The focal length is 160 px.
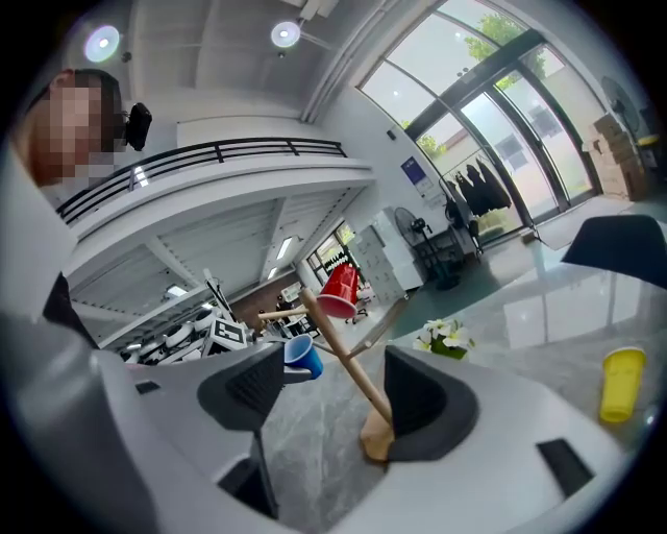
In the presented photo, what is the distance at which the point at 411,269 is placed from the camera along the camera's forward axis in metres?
2.798

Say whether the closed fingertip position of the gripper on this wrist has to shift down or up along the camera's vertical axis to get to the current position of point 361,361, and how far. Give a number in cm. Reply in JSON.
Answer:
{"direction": "down", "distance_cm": 29.9}

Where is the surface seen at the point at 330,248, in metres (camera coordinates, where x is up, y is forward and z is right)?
(0.656, 5.085, -0.199)

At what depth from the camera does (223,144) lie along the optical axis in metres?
1.742

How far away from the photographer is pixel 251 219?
2492 millimetres

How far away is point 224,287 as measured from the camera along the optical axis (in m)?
4.314

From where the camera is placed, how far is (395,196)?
290.2 cm

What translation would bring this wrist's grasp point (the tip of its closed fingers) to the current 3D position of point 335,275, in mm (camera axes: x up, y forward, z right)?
(41, 162, 4)

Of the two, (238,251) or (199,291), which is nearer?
(199,291)

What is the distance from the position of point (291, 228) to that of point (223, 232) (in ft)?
5.710

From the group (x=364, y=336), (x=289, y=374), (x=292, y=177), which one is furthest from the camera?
(x=364, y=336)

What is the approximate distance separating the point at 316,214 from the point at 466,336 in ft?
13.269

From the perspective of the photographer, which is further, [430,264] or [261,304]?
[261,304]

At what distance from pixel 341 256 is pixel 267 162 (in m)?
3.719

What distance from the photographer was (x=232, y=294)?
440.7cm

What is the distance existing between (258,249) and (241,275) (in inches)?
54.06

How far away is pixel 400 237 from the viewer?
9.151 ft

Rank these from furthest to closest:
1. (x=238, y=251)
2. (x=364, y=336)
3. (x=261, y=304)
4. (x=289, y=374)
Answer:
(x=261, y=304) > (x=238, y=251) > (x=364, y=336) > (x=289, y=374)

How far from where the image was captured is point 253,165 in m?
1.584

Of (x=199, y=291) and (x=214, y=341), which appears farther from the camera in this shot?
(x=199, y=291)

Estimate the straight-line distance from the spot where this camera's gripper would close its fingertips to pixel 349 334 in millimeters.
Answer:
3522

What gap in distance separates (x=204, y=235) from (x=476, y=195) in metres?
4.235

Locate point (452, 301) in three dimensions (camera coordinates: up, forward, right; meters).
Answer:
(-0.420, 1.708, 1.470)

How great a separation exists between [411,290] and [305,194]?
2869mm

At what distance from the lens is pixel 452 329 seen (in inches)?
9.71

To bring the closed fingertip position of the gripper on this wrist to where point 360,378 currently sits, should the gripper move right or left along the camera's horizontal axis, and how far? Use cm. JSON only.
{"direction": "right", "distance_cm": 4.4}

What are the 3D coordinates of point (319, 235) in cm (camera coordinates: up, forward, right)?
(107.8, 493.5, -56.2)
